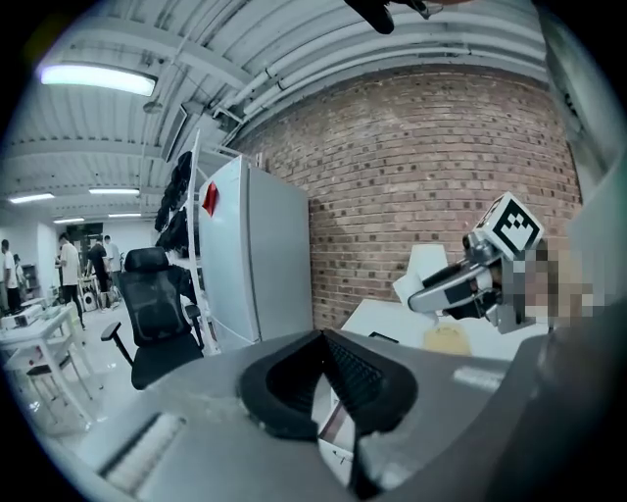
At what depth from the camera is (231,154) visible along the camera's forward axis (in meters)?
0.995

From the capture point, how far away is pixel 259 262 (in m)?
0.647

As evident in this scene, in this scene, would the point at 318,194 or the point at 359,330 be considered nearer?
the point at 359,330

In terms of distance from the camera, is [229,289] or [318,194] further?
[318,194]

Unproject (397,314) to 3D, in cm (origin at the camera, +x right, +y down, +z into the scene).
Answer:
(42.4, 32.1, 69.4)

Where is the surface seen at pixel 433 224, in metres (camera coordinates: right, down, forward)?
(0.643, -0.163, 0.687)

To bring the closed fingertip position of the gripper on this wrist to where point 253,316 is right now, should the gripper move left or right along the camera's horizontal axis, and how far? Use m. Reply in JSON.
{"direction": "left", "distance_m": 0.298}

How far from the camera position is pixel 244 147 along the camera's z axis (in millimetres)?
1416

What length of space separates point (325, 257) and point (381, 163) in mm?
716

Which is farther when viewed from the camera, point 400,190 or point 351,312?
point 351,312

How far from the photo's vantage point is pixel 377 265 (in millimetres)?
869

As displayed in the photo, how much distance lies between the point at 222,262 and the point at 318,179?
82.3 centimetres

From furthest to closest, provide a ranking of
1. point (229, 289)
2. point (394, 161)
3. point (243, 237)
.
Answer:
point (394, 161) → point (229, 289) → point (243, 237)

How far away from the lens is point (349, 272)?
96.4 centimetres

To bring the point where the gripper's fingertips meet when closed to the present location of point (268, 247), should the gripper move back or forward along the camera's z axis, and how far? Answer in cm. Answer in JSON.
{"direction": "forward", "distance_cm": 58.7}

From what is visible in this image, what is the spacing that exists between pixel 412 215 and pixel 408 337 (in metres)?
0.633

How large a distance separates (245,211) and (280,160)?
878 mm

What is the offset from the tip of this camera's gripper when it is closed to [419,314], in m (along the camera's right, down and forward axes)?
(0.127, 0.026, 0.053)

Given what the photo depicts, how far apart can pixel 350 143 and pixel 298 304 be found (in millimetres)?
1128

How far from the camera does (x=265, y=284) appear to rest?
26.73 inches

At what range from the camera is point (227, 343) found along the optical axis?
75.6cm

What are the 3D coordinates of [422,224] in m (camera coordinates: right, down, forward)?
(0.591, -0.165, 0.717)

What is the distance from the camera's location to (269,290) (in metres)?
0.705

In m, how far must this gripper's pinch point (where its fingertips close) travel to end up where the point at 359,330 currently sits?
0.582

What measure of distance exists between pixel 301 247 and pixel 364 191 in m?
0.534

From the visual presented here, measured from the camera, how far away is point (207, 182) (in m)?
0.679

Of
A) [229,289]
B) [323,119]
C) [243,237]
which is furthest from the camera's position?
[323,119]
